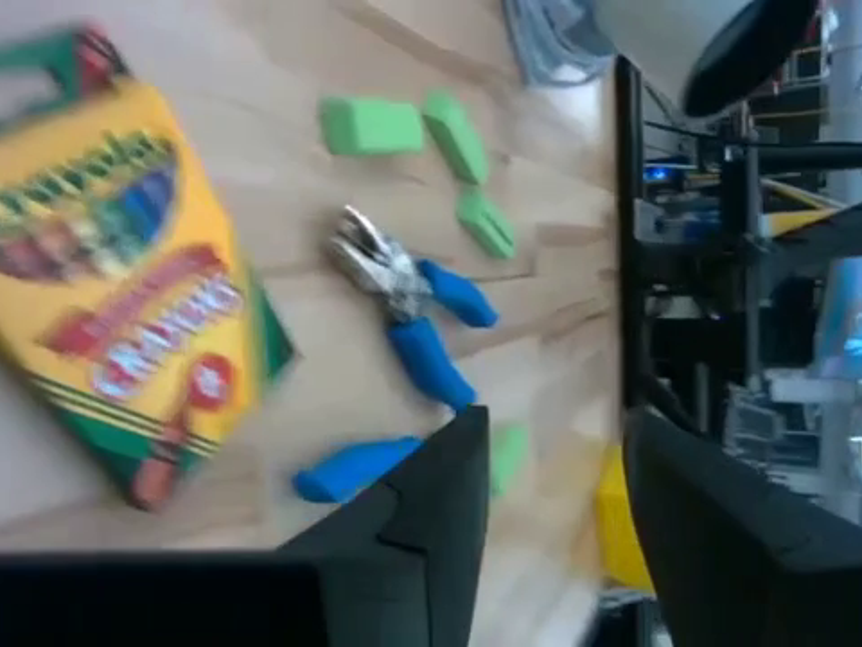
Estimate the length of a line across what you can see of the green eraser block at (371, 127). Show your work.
Real size ~ 2.3 cm
Opposite edges: (371, 99), (371, 153)
Size in pixels = 153 - 99 = 54 px
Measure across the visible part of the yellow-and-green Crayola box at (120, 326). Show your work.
Real size ~ 9.6 cm
Opposite edges: (19, 130), (193, 467)
Size in pixels = sqrt((193 - 19)**2 + (467 - 130)**2) = 379 px
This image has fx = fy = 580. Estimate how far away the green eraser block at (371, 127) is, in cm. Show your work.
Distance from the camera = focal length * real size / size in pixels = 580 * 2.3 / 54 = 24.7 cm
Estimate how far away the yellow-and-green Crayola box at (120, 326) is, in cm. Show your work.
Distance from the camera = focal length * real size / size in pixels = 580 * 9.6 / 379 = 14.7 cm
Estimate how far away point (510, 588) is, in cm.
41.4
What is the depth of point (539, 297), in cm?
46.1
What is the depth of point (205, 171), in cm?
18.3
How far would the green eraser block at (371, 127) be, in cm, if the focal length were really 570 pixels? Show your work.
Distance from the camera = focal length * real size / size in pixels = 570 * 2.3 / 54 = 24.3 cm
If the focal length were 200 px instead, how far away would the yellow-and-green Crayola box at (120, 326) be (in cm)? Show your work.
Distance from the camera = focal length * real size / size in pixels = 200 * 9.6 / 379 = 5.1 cm
